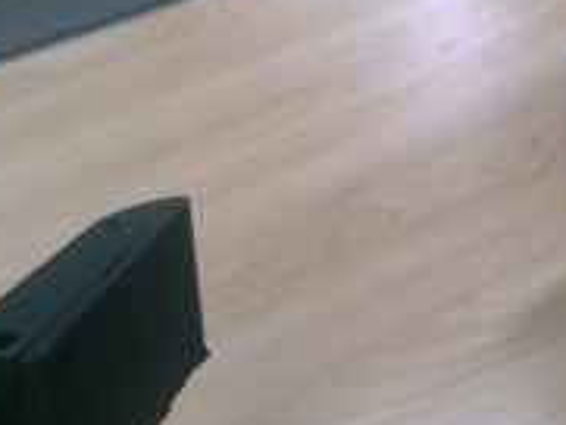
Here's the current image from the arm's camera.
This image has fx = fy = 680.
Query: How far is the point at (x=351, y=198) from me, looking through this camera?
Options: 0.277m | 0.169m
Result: 0.277m
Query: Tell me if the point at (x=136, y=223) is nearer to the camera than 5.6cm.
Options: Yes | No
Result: No
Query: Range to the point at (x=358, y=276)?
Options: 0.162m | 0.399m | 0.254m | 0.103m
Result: 0.254m
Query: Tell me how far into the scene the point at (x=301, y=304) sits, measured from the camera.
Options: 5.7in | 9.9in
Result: 9.9in
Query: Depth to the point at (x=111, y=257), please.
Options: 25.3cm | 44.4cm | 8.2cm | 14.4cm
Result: 8.2cm
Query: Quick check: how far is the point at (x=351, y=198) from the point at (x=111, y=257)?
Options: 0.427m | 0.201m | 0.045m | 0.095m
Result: 0.201m
